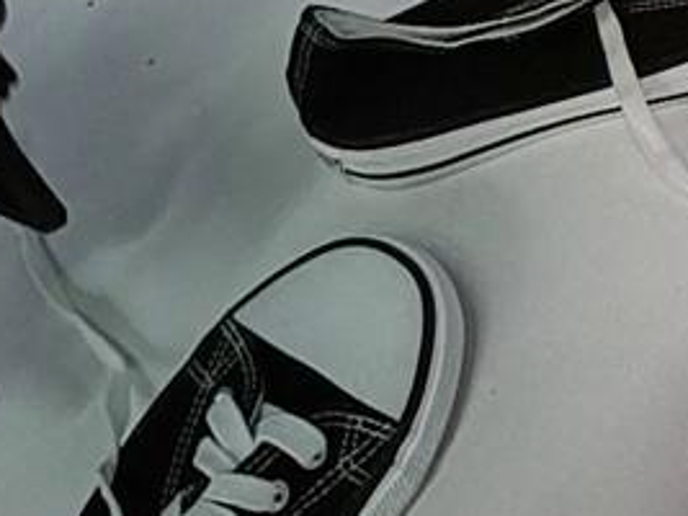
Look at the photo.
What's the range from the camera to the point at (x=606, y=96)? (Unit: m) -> 0.316 metres
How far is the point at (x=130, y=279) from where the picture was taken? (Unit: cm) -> 35.3 centimetres
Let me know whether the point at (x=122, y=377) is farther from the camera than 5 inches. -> yes
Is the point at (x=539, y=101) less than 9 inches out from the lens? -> no
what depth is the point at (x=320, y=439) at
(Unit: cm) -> 25.2 centimetres
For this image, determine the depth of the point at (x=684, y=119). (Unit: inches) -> 12.8 inches
